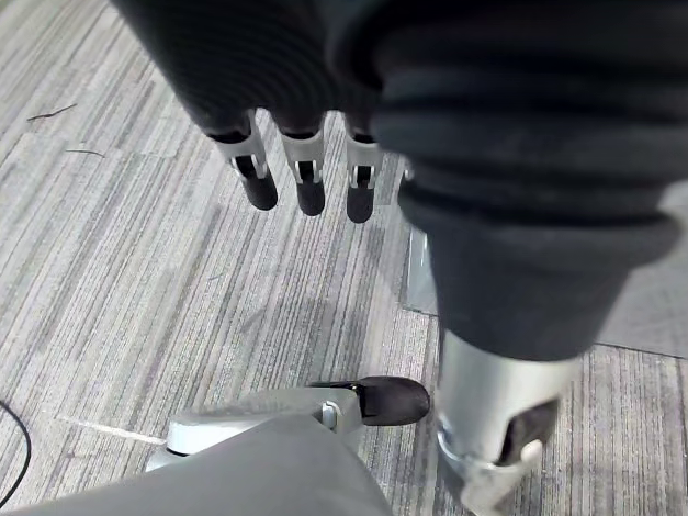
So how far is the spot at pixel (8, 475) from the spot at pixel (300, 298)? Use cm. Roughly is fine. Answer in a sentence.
distance from the spot at pixel (8, 475) to the spot at pixel (300, 298) is roughly 49 cm
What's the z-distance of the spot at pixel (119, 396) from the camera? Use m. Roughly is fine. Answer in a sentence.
From the viewpoint of this photo, the spot at pixel (119, 396) is 0.51 m away.
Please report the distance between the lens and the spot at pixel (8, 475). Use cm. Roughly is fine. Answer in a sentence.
The spot at pixel (8, 475) appears at a camera distance of 47 cm.
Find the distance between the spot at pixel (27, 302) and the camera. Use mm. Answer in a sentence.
The estimated depth of the spot at pixel (27, 302) from the camera is 568 mm.
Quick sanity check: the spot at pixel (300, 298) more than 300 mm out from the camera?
Yes
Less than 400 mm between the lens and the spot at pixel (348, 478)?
Yes
